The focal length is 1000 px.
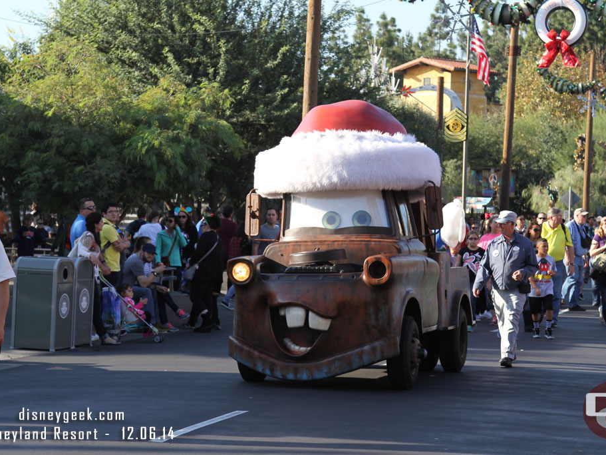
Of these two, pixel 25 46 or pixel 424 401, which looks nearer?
pixel 424 401

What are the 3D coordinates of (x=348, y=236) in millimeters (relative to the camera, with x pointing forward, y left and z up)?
(10701, -482, -99)

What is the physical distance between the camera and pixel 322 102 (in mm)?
33967

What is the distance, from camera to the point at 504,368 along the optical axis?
40.5ft

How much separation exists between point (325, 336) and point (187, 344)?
4.86 metres

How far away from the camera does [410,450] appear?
726cm

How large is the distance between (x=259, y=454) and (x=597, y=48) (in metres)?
77.1

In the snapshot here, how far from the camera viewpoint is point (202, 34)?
32981mm

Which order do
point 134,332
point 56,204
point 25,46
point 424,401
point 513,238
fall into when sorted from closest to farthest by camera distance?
point 424,401
point 513,238
point 134,332
point 56,204
point 25,46

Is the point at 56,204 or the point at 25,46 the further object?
the point at 25,46

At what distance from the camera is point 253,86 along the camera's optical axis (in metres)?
33.7

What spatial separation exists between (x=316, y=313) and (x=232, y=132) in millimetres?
18187

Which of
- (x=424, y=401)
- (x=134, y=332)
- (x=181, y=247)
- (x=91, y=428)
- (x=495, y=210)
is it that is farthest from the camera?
(x=495, y=210)

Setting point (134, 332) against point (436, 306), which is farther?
point (134, 332)

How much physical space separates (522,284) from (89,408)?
5.90 meters

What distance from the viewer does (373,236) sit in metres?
10.7

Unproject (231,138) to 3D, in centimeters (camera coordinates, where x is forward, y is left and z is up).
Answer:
(2721, 193, 240)

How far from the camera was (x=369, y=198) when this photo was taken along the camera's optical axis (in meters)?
10.9

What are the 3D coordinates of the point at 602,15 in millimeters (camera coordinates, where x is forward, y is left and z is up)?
(16123, -4812, 3400)

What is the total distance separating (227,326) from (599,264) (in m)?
7.26

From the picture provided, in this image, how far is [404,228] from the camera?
11.0 metres

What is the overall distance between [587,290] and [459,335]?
17853 mm

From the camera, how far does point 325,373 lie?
32.4 ft
